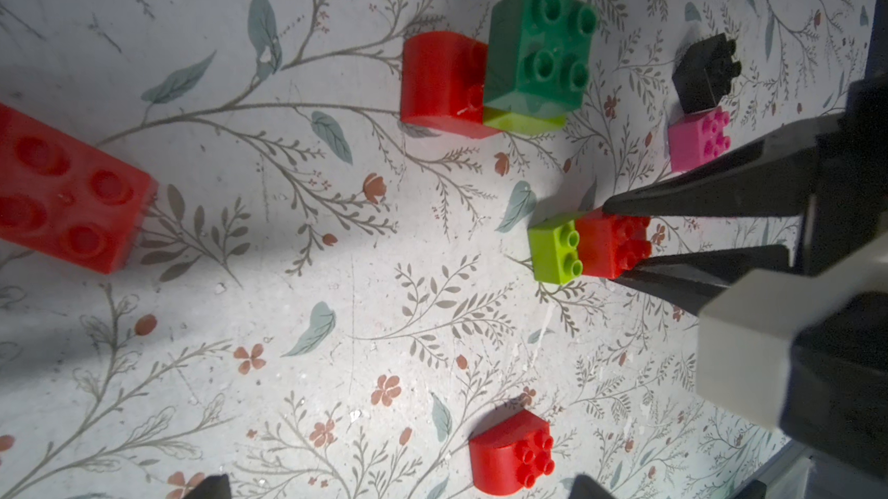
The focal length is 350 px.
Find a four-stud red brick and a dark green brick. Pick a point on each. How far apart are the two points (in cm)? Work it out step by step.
Four-stud red brick: pixel (36, 186), depth ≈ 9.6 cm
Dark green brick: pixel (539, 47), depth ≈ 12.0 cm
Gap across the image ≈ 15.7 cm
Depth gap = 12.0 − 9.6 = 2.4 cm
Total distance = √(gap across the image² + depth gap²) = √(15.7² + 2.4²) = 15.9 cm
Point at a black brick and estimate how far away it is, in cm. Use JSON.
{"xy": [705, 72], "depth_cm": 23.6}
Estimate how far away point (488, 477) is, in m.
0.208
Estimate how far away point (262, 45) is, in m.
0.132
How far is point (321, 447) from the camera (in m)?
0.168
